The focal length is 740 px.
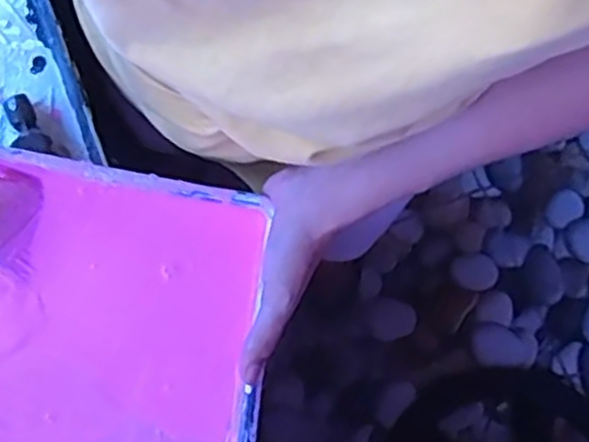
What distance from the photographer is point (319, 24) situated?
10.59 inches

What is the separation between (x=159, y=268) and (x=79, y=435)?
12.8 centimetres

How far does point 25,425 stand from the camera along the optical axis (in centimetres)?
50.8

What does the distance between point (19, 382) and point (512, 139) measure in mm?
358

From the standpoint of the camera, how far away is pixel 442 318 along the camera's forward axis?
4.649 feet

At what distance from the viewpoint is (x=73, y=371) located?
1.706 ft

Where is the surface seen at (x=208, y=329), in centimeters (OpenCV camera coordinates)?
(-6.3, 7.7, 53.7)

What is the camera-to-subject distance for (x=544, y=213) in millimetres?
1456

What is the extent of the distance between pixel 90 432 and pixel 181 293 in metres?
0.114

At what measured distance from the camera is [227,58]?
0.310 metres

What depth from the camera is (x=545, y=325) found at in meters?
1.443

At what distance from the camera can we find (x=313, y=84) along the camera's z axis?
0.301 m

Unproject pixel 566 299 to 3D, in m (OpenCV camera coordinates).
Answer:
(0.482, 0.136, 1.448)

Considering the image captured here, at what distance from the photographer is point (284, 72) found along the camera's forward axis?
303mm

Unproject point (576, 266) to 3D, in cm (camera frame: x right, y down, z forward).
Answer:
(50.2, 7.7, 145.4)

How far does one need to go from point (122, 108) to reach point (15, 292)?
247mm

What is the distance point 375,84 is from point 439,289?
3.863ft
